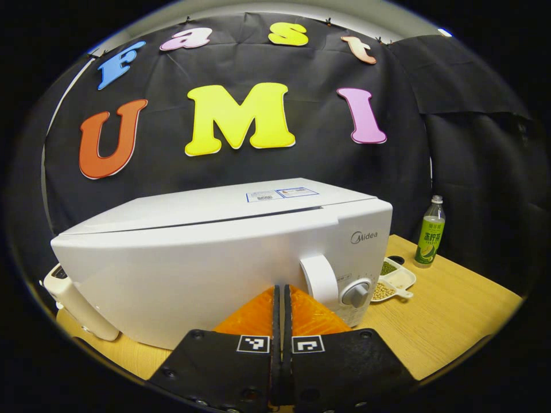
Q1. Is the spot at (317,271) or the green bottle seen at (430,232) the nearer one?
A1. The spot at (317,271).

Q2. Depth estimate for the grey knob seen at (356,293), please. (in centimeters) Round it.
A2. 16 centimeters.

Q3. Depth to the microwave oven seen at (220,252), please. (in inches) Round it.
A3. 5 inches.

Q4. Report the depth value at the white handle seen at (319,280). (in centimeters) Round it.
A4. 12 centimeters.

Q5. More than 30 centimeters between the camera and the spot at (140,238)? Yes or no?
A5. No.

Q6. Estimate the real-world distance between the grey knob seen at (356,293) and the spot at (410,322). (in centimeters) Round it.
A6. 19 centimeters.

